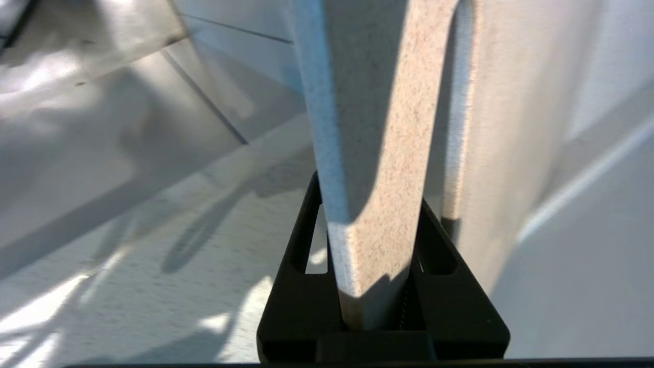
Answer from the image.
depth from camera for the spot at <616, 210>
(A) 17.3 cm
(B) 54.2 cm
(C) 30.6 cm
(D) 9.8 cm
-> (C) 30.6 cm
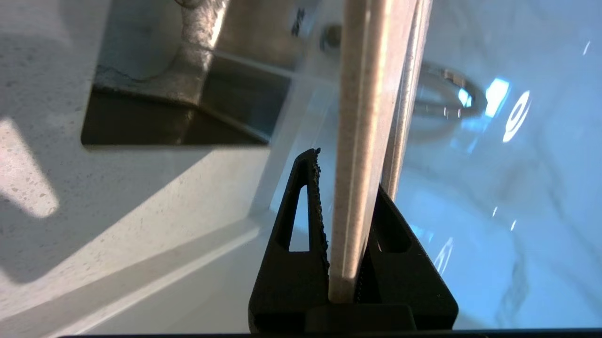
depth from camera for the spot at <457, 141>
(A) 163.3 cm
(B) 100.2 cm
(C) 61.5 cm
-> (C) 61.5 cm
